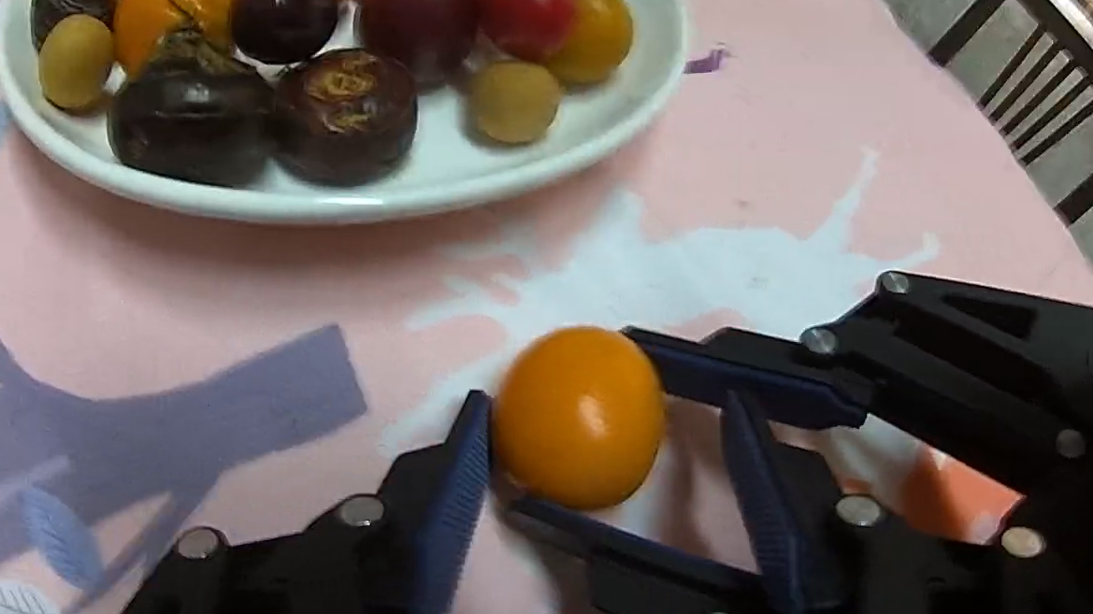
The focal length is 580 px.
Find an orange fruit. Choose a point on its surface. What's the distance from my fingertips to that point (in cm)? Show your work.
Where the fingertips would meet: at (605, 405), depth ≈ 13.1 cm
Orange fruit: at (578, 411), depth ≈ 10.6 cm
Ahead = object depth - fingertip depth = 10.6 - 13.1 = -2.5 cm
Right of the fingertips ≈ -0.5 cm
Down from the fingertips ≈ -0.5 cm
Distance = sqrt(ahead^2 + right^2 + down^2) = sqrt((-2.5)^2 + (-0.5)^2 + (-0.5)^2) = 2.6 cm
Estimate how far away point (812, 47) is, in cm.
29.9
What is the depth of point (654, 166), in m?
0.19
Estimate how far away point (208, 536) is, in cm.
6.5
